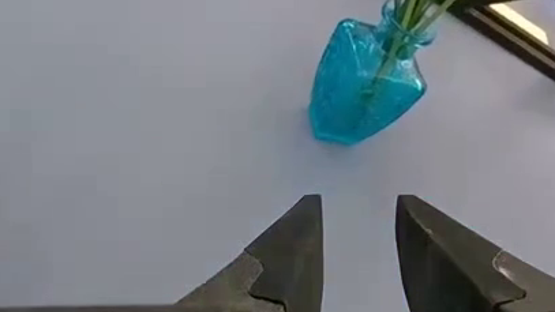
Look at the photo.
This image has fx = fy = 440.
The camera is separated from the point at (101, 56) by 13.8 inches.
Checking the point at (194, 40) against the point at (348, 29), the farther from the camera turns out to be the point at (194, 40).
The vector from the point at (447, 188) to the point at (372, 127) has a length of 4.6 inches.
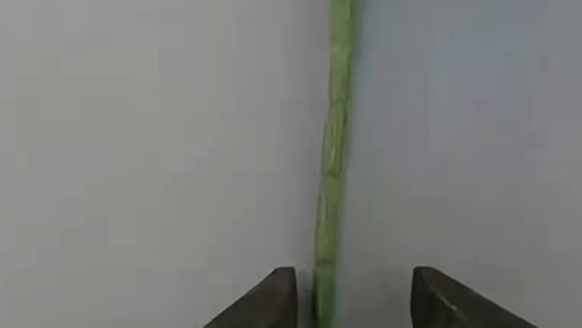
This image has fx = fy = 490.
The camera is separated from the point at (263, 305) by 3.2 inches.
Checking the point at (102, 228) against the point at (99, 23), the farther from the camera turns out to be the point at (99, 23).
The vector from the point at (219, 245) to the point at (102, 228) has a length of 1.2 inches.
